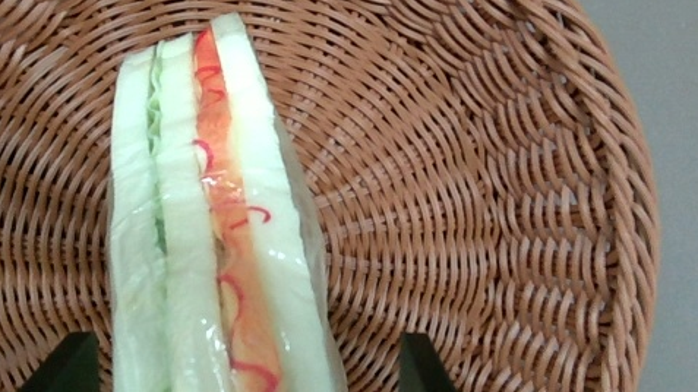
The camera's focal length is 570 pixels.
Query: How far to the side of the end effector does the sandwich @ [220, 275] lie in inches?
Result: Left: 0.2 in
Query: What translation, sideways and vertical only, points the jaws at the basket @ [526, 174] in inches?
Result: Right: 4.0 in / up: 1.6 in
Query: How far ahead along the tool axis is the basket @ [526, 174] from the TCP in inches?
Result: Roughly 2.3 in
Query: Up or down from the gripper's aim in the wrist cam: how far to the sandwich @ [220, 275] in inches?
Result: Up: 1.3 in
